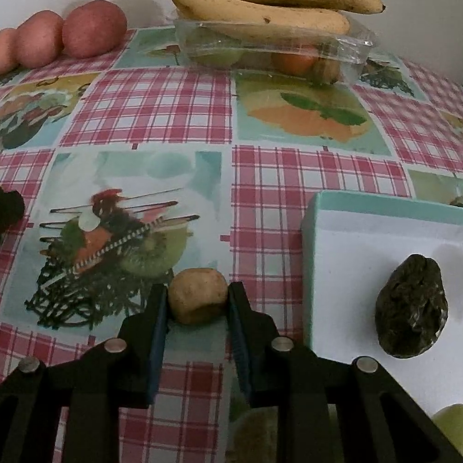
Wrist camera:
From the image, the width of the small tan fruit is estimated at 2.3 centimeters.
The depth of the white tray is 12.6 centimeters.
